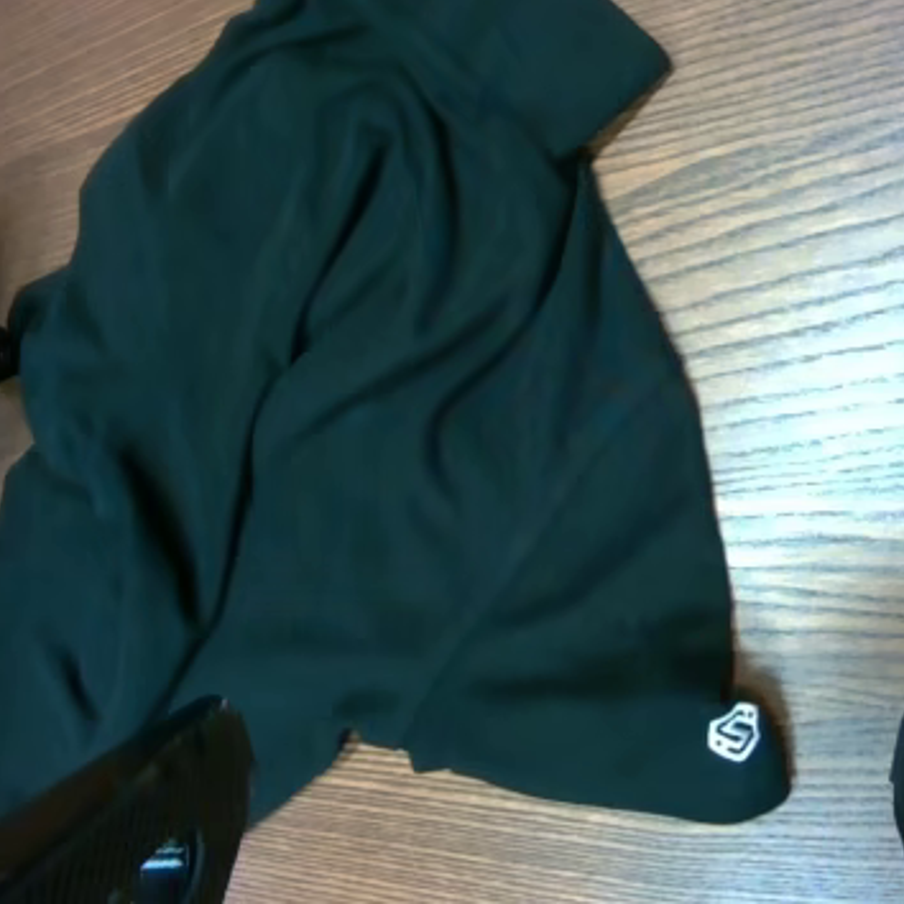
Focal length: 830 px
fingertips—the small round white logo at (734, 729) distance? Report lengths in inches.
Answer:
Right now, the small round white logo at (734, 729) is 7.8 in from the gripper tips.
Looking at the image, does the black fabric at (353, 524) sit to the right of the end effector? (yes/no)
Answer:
No.
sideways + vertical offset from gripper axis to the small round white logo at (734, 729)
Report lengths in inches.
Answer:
The sideways and vertical offset from the gripper's axis to the small round white logo at (734, 729) is 2.1 in to the right and 5.1 in down.
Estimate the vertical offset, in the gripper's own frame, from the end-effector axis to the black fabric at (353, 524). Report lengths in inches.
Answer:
The up/down offset of the black fabric at (353, 524) from the tool axis, in the tool frame, is 4.1 in down.
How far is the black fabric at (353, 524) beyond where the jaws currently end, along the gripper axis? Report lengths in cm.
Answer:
To be level with the black fabric at (353, 524), the gripper must still advance 22.8 cm.
